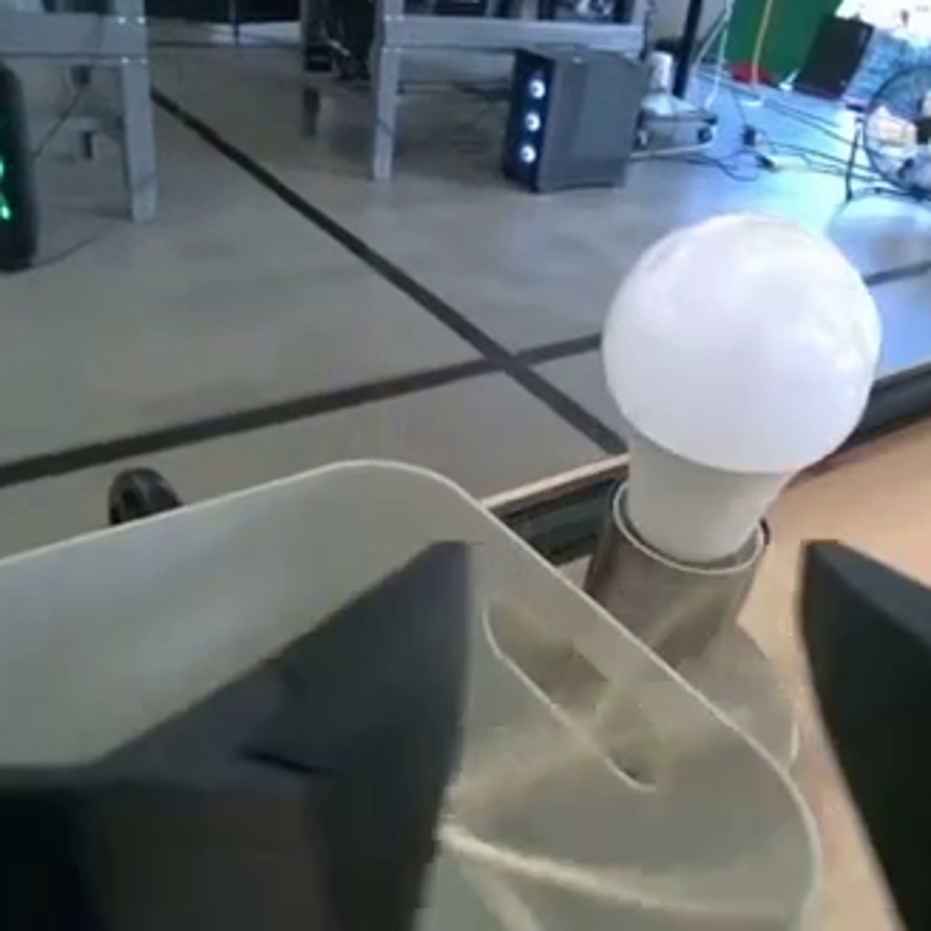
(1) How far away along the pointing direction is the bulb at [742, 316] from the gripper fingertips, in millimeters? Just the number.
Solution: 82
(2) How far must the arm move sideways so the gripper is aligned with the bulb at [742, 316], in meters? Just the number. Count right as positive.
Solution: 0.026
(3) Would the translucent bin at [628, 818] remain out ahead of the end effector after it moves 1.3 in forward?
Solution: Yes.
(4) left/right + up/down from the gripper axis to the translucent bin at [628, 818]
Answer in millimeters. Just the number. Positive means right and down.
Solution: (5, 86)
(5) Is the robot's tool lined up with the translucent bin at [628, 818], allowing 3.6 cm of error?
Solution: No.
